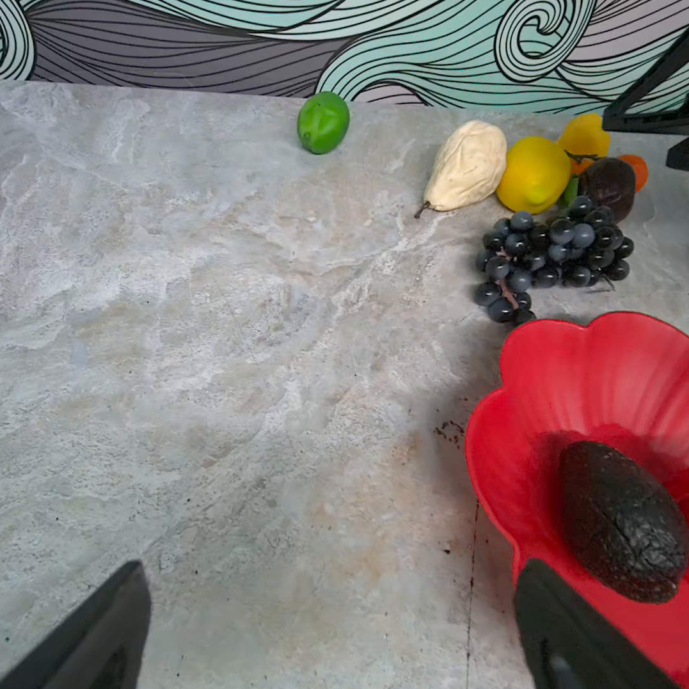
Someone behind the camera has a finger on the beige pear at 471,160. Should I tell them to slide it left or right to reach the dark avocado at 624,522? right
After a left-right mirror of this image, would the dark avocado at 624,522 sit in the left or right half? left
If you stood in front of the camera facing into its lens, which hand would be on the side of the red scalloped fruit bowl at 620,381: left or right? left
